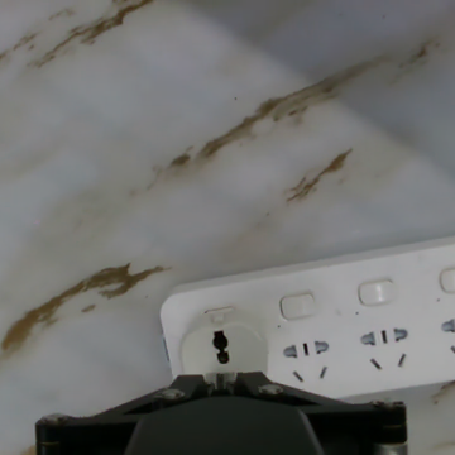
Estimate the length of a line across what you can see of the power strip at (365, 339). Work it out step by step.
Physical span ≈ 7.6 cm
Edges: (351, 255), (375, 391)
Span in the image = √((375 − 351)² + (391 − 255)²) = 138 px
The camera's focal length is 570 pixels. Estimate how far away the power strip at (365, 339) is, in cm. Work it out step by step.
Distance from the camera = focal length × physical span / span in the image = 570 × 7.6 / 138 = 31.4 cm
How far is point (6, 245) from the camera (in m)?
0.34
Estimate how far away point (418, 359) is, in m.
0.31
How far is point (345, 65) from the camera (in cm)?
31.7
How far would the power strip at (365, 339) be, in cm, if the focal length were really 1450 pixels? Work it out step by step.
Distance from the camera = focal length × physical span / span in the image = 1450 × 7.6 / 138 = 79.9 cm
